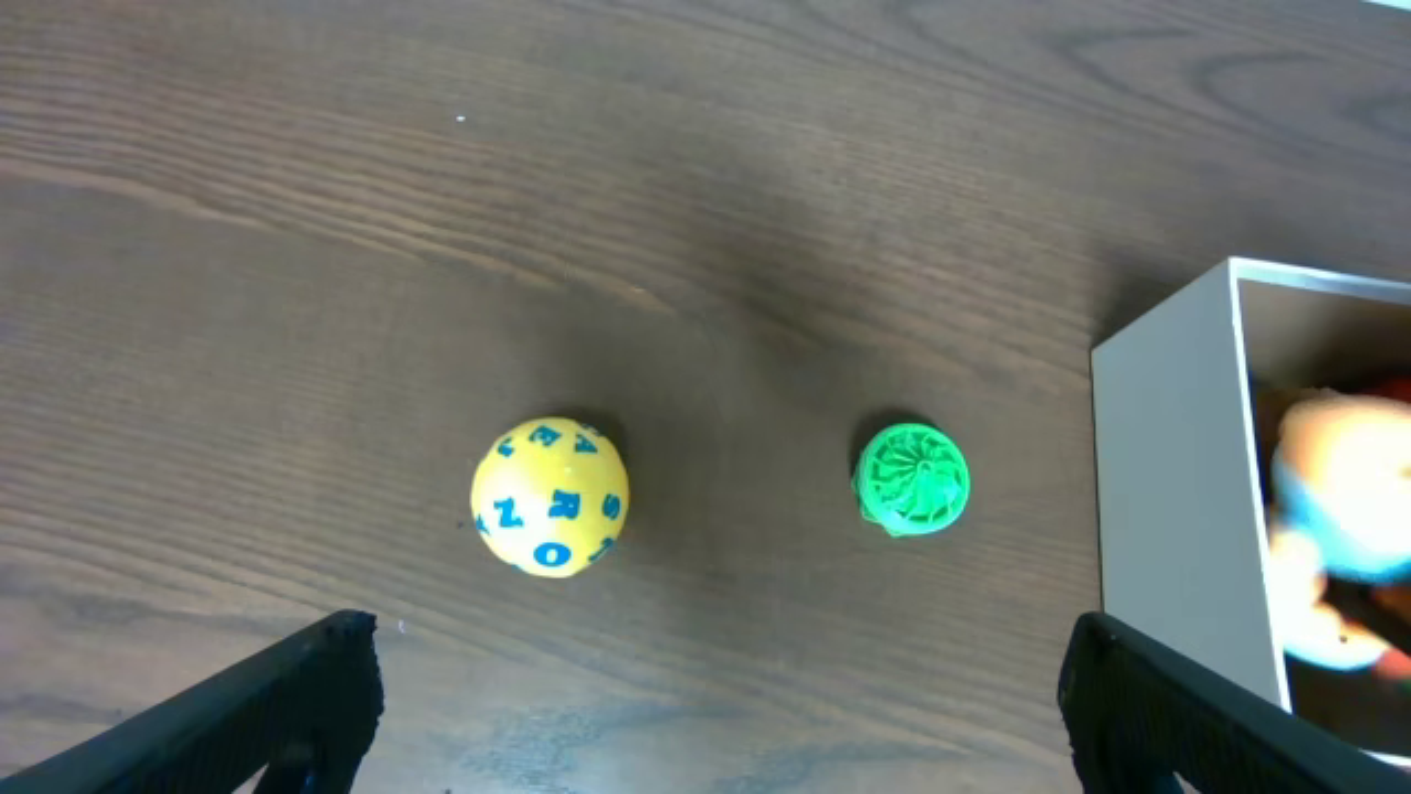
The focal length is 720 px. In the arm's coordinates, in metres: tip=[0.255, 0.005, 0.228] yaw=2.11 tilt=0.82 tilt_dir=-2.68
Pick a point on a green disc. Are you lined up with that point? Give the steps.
Green disc: at (913, 473)
Spot straight below the gripper: (658, 664)
Gap right in the image ≈ 0.113 m
Gap up in the image ≈ 0.083 m
Image right, in the arm's axes = (cos(yaw), sin(yaw)) = (cos(2.11), sin(2.11)) = (-0.513, 0.858)
Image up, in the arm's axes = (-sin(yaw), cos(yaw)) = (-0.858, -0.513)
Move = gap right · image right + gap up · image up = 0.113 · (-0.513, 0.858) + 0.083 · (-0.858, -0.513) = (-0.129, 0.054) m
Goal = tip + move = (0.255, 0.005) + (-0.129, 0.054) = (0.126, 0.059) m
Length of the move = √((-0.129)² + 0.054²) = 0.140 m
Lined up (within 0.02 m)? 0.140 ≥ 0.02, so no
